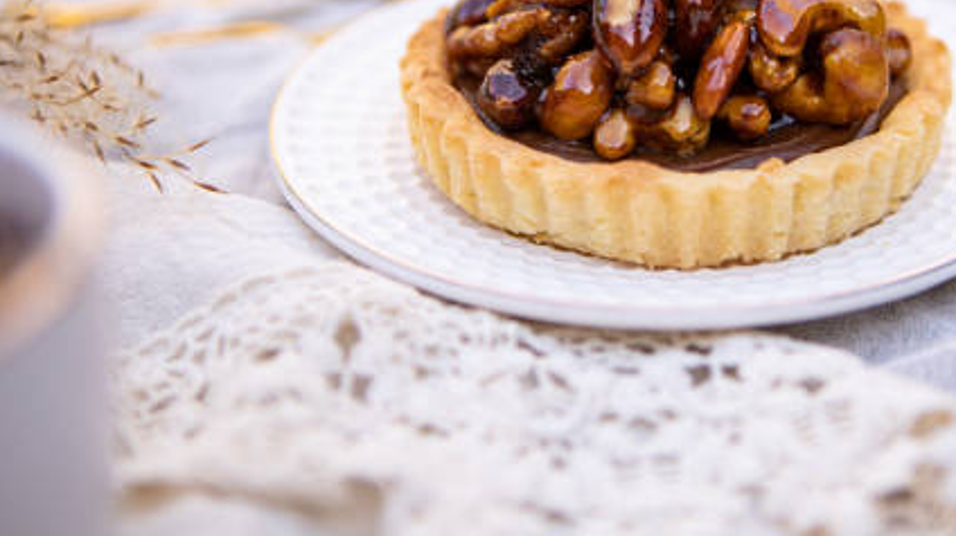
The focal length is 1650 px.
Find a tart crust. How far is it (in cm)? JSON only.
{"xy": [670, 194], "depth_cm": 30.8}
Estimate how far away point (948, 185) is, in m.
0.336
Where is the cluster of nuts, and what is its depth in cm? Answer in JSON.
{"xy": [673, 23], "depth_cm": 32.2}
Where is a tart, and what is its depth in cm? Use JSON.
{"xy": [677, 82], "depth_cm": 32.2}
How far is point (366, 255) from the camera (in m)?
0.309
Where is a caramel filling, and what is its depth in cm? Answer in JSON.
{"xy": [718, 149], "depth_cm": 32.4}
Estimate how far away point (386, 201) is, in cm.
33.1
